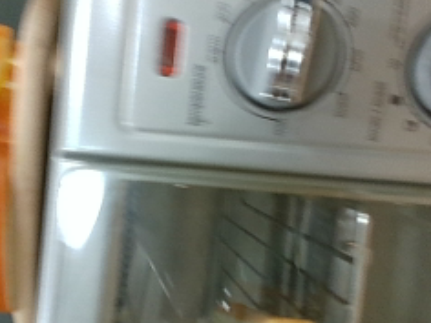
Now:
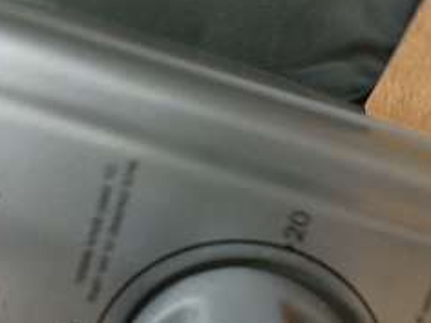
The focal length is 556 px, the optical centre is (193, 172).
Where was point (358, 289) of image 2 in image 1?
out of view
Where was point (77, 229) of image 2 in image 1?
[386, 14]
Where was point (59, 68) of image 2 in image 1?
out of view
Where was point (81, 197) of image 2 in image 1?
[385, 0]
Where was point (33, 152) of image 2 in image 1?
out of view
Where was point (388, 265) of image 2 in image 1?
out of view
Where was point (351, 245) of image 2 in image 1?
out of view
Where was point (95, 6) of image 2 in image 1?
hidden
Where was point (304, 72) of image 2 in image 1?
hidden
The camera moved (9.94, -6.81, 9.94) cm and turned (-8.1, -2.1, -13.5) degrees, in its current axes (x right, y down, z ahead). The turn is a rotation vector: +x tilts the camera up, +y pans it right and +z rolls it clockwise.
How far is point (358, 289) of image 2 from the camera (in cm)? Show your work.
Match in image 1: out of view, so can't triangulate
Estimated depth ≈ 7.8 cm
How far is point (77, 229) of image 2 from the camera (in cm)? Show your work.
Match in image 1: (386, 14)
Lens distortion: small
With the camera's turn undone = (386, 14) rotated by (8.1, 2.1, 13.5) degrees = (462, -21)
Parallax in x = 462 - 77 = 385 px
Pixels from centre = 462 - 193 = 269 px
Depth = (focal length · move right - pixels from centre · move ahead) / parallax = (556 · 9.94 - 269 · 9.94) / 385 = (5526.64 - 2673.86) / 385 = 2852.78 / 385 = 7.4 cm
